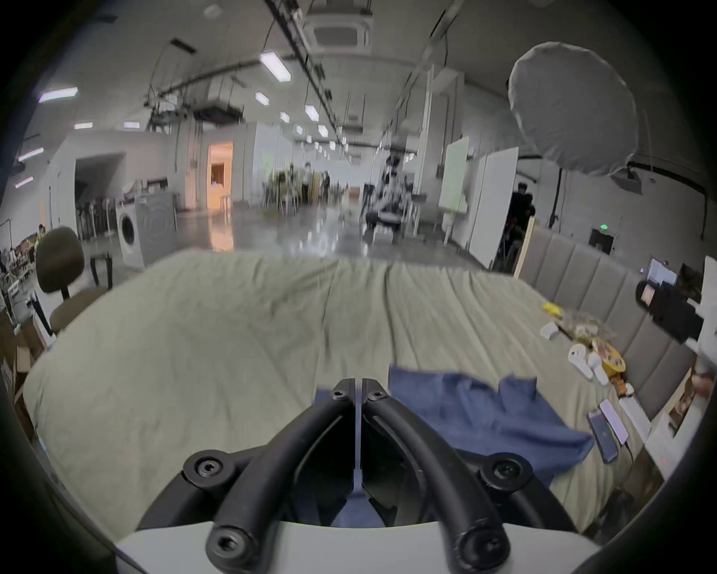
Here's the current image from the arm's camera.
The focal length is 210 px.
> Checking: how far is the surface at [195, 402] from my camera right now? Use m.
Around 0.258 m.
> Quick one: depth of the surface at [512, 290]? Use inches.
Around 34.6 in.
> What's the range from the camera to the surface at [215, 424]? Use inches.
Around 9.3 in.
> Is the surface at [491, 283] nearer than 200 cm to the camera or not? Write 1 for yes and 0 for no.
1
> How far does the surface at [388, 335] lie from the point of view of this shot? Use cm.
Around 50.8 cm.
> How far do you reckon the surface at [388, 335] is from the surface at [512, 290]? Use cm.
Around 78.9 cm.
